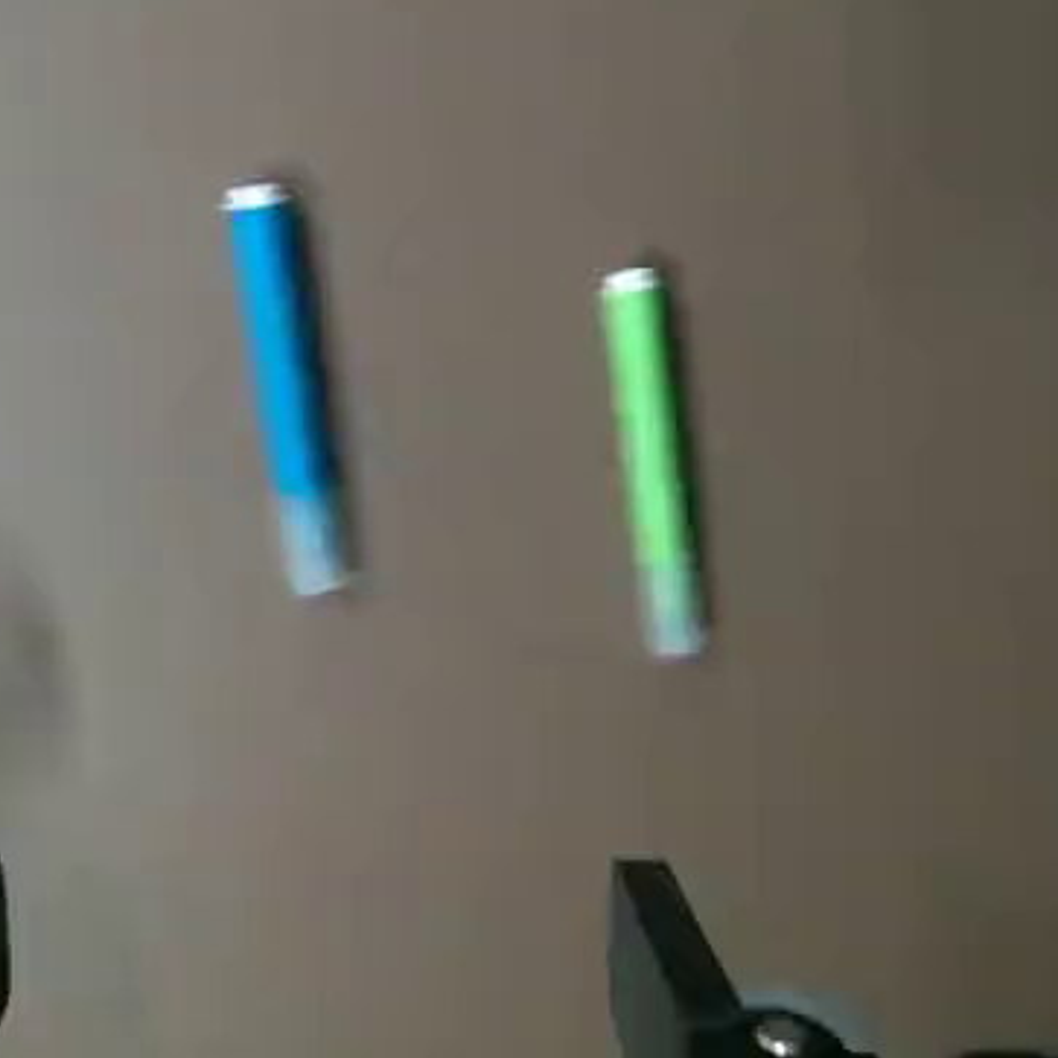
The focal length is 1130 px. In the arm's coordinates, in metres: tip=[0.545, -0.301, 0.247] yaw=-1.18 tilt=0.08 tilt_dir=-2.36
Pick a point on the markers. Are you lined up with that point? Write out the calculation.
Markers: at (290, 389)
Where the gripper would land: (331, 512)
Error right in the picture ~ -0.013 m
Error up in the picture ~ 0.043 m
Picture right, in the arm's axes = (cos(yaw), sin(yaw)) = (cos(-1.18), sin(-1.18)) = (0.381, -0.925)
Picture up, in the arm's axes = (-sin(yaw), cos(yaw)) = (0.925, 0.381)
Move = error right * picture right + error up * picture up = -0.013 * (0.381, -0.925) + 0.043 * (0.925, 0.381) = (0.035, 0.028) m
New position = tip + move = (0.545, -0.301) + (0.035, 0.028) = (0.580, -0.273) m
Distance to move = sqrt(0.035**2 + 0.028**2) = 0.045 m
Lined up (within 0.02 m)? 0.045 >= 0.02, so no
